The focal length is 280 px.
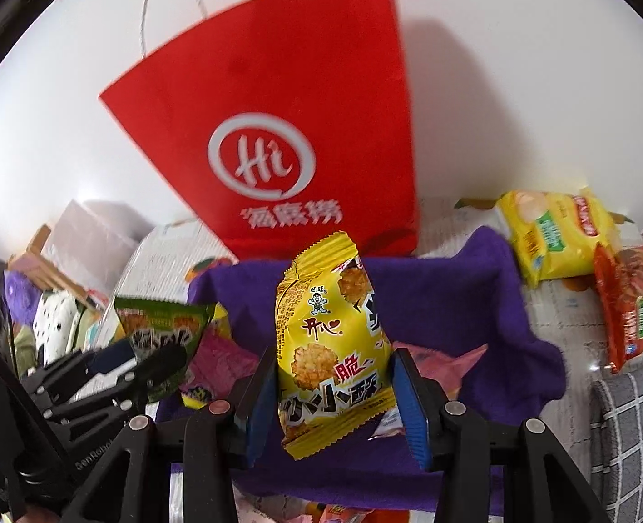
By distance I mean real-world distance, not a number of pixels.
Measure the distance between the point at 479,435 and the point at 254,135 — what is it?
0.20 m

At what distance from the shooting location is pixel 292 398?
0.331ft

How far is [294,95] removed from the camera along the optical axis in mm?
148

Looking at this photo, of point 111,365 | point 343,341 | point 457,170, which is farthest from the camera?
point 457,170

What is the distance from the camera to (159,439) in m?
0.06

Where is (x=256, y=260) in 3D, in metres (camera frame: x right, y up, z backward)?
(-0.070, 0.001, -0.296)

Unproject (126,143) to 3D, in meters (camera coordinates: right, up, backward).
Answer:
(-0.315, 0.196, -0.341)

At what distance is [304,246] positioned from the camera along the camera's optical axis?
0.955ft

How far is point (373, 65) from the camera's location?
0.413ft

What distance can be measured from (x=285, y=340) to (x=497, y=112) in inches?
12.16

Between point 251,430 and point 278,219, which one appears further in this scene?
point 278,219

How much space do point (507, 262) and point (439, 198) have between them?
14.8cm

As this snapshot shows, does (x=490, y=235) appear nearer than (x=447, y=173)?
Yes

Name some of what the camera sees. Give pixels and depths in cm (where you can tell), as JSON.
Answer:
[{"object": "red chip bag", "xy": [641, 301]}, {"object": "green packet", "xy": [160, 328], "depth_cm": 15.8}, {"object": "purple towel", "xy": [446, 301], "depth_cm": 23.7}, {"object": "grey checked cushion", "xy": [641, 432]}, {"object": "yellow chip bag", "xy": [555, 237], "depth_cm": 20.1}, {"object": "yellow snack packet", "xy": [332, 355], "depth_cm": 10.1}]

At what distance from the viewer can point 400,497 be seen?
128 millimetres

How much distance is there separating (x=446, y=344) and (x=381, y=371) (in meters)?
0.14

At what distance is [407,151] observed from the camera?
176 millimetres

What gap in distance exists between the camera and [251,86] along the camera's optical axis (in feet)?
0.47
